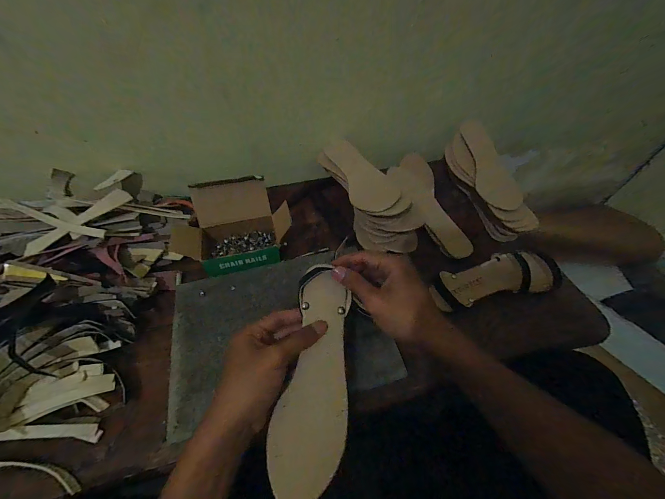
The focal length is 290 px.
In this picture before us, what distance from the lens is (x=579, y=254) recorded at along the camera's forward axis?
1.039m

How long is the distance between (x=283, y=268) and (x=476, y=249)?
0.352m

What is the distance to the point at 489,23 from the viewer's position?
1.694 feet

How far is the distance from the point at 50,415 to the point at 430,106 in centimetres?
77.3

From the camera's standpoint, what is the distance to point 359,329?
402mm

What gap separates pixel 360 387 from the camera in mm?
382

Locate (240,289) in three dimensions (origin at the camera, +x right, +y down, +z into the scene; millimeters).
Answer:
(-143, 62, 447)

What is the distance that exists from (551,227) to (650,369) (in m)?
0.529

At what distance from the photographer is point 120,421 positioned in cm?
34.8

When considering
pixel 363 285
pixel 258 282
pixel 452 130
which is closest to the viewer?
pixel 363 285

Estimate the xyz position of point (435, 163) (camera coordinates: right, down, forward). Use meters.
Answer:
(0.222, -0.185, 0.623)

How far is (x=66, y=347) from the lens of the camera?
0.368 meters

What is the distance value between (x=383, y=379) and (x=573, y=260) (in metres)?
1.078

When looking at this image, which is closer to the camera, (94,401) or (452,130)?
(94,401)

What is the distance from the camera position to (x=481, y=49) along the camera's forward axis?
0.543m

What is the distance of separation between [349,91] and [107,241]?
528 mm

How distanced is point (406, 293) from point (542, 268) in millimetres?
293

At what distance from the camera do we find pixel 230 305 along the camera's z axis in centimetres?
42.9

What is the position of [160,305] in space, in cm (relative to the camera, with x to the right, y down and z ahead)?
(-26.8, 8.7, 44.8)

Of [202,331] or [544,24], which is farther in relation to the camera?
[544,24]

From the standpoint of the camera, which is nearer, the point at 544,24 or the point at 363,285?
the point at 363,285

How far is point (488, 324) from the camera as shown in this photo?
42.4cm

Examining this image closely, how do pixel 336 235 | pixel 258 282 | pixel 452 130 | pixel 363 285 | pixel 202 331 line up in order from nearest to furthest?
1. pixel 363 285
2. pixel 202 331
3. pixel 258 282
4. pixel 336 235
5. pixel 452 130
